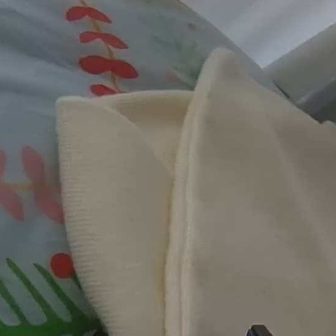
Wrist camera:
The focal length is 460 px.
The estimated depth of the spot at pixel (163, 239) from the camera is 16.5 cm.
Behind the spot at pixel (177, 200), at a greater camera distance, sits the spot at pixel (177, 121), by 4.1 cm.
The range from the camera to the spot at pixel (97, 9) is 24.0 cm.
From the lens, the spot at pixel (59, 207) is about 17.4 cm away.
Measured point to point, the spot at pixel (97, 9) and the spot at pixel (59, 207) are 12.2 cm apart.
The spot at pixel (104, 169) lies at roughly 17.2 cm from the camera.
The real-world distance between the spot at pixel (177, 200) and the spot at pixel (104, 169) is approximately 3.0 cm.
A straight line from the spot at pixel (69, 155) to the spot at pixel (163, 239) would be 4.9 cm long.
